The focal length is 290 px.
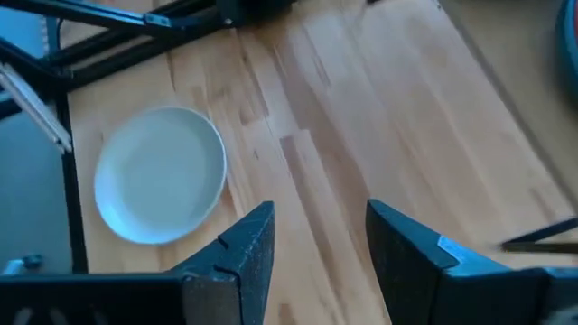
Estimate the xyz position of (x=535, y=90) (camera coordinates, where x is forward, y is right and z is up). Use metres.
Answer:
(0.383, 0.318, 0.096)

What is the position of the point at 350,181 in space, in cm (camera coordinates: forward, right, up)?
(38.8, 7.5, -2.3)

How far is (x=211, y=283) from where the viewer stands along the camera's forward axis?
4.3 cm

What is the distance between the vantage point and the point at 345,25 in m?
0.451

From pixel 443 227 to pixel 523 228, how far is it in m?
0.089

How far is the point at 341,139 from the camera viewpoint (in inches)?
15.92

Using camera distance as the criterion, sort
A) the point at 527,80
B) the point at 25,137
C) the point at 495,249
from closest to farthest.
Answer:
the point at 495,249, the point at 527,80, the point at 25,137

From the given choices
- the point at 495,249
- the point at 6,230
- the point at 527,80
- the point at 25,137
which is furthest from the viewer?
the point at 25,137

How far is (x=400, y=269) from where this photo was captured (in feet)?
0.255

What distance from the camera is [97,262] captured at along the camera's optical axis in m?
0.407

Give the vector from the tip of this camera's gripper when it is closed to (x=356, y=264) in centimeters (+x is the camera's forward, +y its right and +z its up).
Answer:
(25.1, 6.6, -10.7)

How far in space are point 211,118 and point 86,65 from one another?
0.256m

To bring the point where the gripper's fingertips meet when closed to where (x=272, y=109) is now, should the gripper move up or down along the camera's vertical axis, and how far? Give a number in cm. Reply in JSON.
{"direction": "up", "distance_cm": 9.8}

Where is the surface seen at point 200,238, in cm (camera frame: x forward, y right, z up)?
(39.6, -12.6, -10.2)

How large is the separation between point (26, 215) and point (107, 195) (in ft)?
0.495

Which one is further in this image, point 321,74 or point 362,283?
point 321,74

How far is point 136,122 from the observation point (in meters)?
0.436

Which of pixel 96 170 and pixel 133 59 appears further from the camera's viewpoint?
pixel 133 59

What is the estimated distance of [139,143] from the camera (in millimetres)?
440

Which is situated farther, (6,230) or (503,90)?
(6,230)

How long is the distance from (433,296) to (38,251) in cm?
55.3

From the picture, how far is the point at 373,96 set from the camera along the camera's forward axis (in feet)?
1.358

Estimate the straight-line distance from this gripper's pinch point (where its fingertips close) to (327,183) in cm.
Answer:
28.4

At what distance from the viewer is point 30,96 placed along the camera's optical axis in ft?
1.376

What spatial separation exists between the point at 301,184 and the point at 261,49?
22.9 cm

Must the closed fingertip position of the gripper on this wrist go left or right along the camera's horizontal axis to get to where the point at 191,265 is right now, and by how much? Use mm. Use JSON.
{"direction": "left", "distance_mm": 32}

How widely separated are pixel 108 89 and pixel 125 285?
55.5 cm
